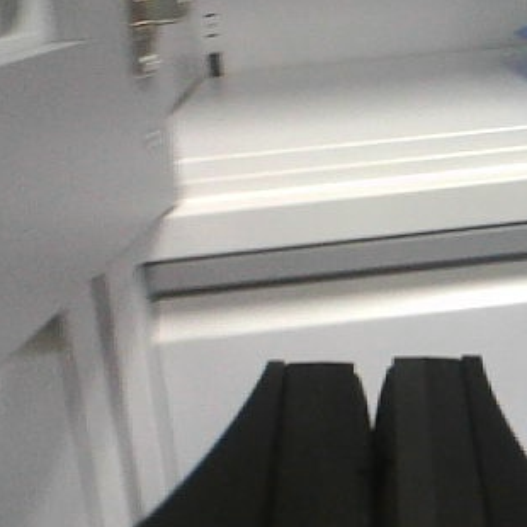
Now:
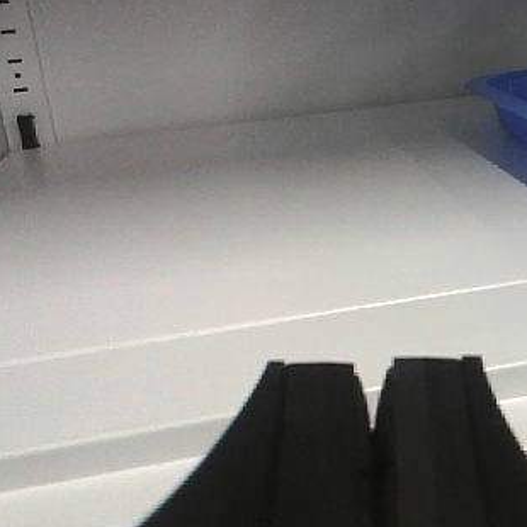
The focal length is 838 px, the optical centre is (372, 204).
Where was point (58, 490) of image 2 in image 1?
[280, 191]
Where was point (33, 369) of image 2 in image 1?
[258, 156]
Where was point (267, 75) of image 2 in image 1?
[381, 28]
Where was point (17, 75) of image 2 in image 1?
[211, 25]
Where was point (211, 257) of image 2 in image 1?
[345, 121]
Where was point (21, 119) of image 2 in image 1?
[212, 56]
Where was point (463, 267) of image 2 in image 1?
[489, 123]
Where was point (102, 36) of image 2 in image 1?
out of view
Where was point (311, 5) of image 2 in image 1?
out of view
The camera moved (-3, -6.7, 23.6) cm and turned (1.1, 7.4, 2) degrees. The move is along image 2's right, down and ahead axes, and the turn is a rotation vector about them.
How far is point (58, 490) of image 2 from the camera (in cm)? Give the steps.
Match in image 1: (280, 191)
Lens distortion: small
Corrected for the turn = (280, 191) rotated by (-1.1, -7.4, -2) degrees = (168, 212)
Disparity in y = 212 - 490 = -278 px
Pixels from centre = 212 - 204 = 8 px
Depth = (focal length * move down - pixels from centre * move ahead) / disparity = (838 * (-6.7) - 8 * 23.6) / (-278) = (-5614.6 - 188.8) / (-278) = -5803.4 / (-278) = 20.9 cm
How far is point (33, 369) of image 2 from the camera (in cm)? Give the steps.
Match in image 1: (258, 156)
Lens distortion: small
Corrected for the turn = (258, 156) rotated by (-1.1, -7.4, -2) degrees = (144, 177)
Disparity in y = 177 - 369 = -192 px
Pixels from centre = 177 - 204 = -27 px
Depth = (focal length * move down - pixels from centre * move ahead) / disparity = (838 * (-6.7) - (-27) * 23.6) / (-192) = (-5614.6 - (-637.2)) / (-192) = -4977.4 / (-192) = 25.9 cm
